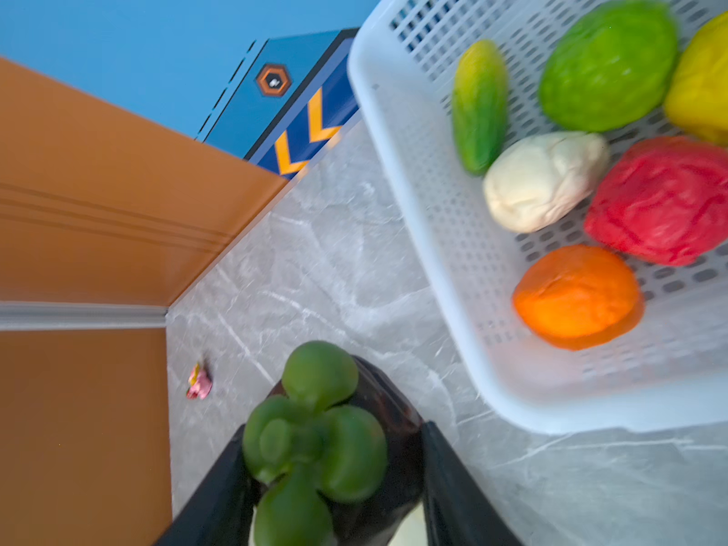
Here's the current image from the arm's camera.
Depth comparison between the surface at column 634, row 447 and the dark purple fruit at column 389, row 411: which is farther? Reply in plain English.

Out of the surface at column 634, row 447 and the dark purple fruit at column 389, row 411, the one further from the camera is the surface at column 634, row 447.

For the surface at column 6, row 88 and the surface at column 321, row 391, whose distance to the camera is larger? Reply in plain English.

Of the pair the surface at column 6, row 88 and the surface at column 321, row 391, the one farther out is the surface at column 6, row 88.

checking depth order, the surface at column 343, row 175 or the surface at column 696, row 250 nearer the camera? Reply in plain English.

The surface at column 343, row 175 and the surface at column 696, row 250 differ in depth, and the closer of them is the surface at column 696, row 250.

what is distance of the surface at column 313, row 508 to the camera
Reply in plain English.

The surface at column 313, row 508 lies at roughly 69 millimetres from the camera.

